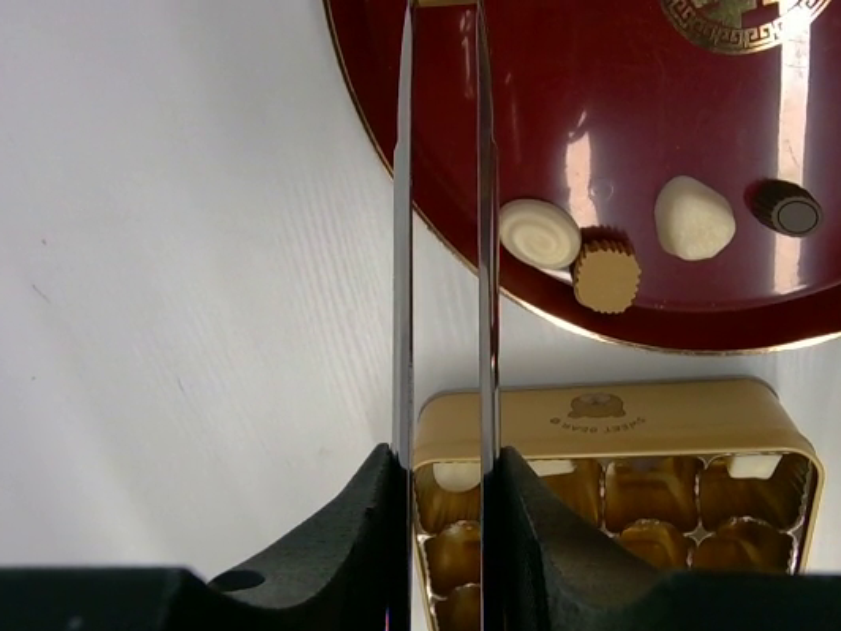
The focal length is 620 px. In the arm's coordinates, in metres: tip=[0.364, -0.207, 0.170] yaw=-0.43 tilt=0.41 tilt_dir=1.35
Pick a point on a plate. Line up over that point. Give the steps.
Plate: pixel (835, 98)
Where the gripper would land: (479, 270)
Offset right in the picture ~ 0.135 m
Offset up in the picture ~ 0.074 m
Picture right, in the arm's axes = (cos(yaw), sin(yaw)) = (cos(-0.43), sin(-0.43)) = (0.909, -0.417)
Picture up, in the arm's axes = (-sin(yaw), cos(yaw)) = (0.417, 0.909)
Move = offset right * picture right + offset up * picture up = 0.135 * (0.909, -0.417) + 0.074 * (0.417, 0.909) = (0.154, 0.011) m
New position = tip + move = (0.364, -0.207) + (0.154, 0.011) = (0.518, -0.196) m
Distance to move = sqrt(0.154**2 + 0.011**2) = 0.154 m
Lined up before the move (within 0.02 m)? 0.154 >= 0.02, so no
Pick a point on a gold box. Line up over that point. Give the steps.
Gold box: pixel (601, 442)
Where the gripper would land: (479, 270)
Offset right in the picture ~ 0.056 m
Offset up in the picture ~ -0.060 m
Picture right, in the arm's axes = (cos(yaw), sin(yaw)) = (cos(-0.43), sin(-0.43)) = (0.909, -0.417)
Picture up, in the arm's axes = (-sin(yaw), cos(yaw)) = (0.417, 0.909)
Move = offset right * picture right + offset up * picture up = 0.056 * (0.909, -0.417) + (-0.060) * (0.417, 0.909) = (0.026, -0.078) m
New position = tip + move = (0.364, -0.207) + (0.026, -0.078) = (0.390, -0.285) m
Distance to move = sqrt(0.026**2 + (-0.078)**2) = 0.082 m
Lined up before the move (within 0.02 m)? 0.082 >= 0.02, so no
